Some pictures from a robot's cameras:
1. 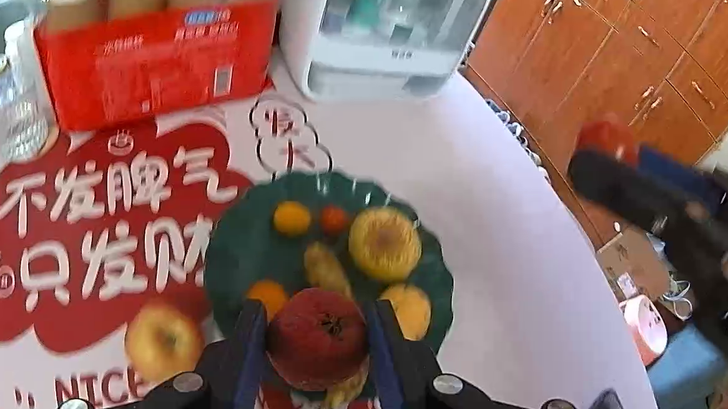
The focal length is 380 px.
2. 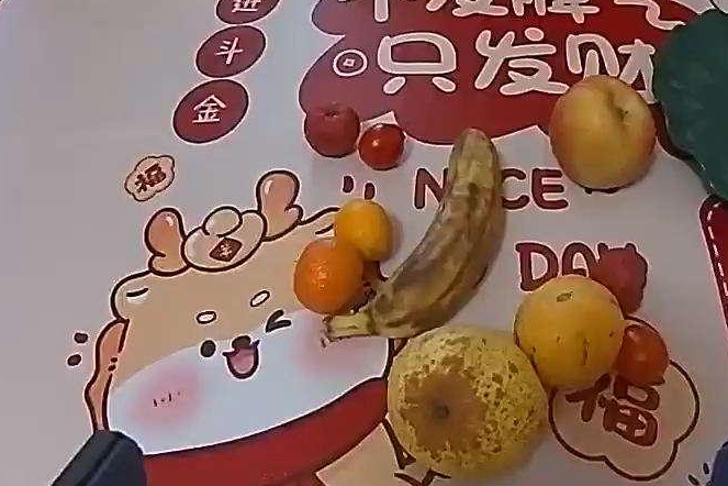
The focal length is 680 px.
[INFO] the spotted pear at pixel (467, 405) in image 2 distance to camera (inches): 10.8
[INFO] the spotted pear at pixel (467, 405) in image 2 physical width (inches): 2.7
